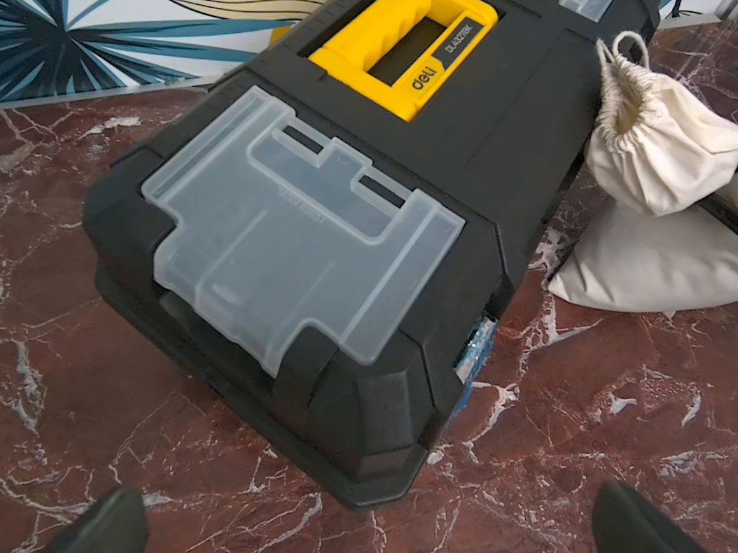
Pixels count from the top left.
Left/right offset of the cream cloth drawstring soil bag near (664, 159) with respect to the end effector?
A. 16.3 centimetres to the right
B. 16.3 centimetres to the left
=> A. 16.3 centimetres to the right
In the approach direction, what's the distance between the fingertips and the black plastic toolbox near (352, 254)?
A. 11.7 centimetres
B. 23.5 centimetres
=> A. 11.7 centimetres
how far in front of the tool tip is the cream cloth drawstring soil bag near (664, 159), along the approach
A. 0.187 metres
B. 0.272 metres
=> A. 0.187 metres
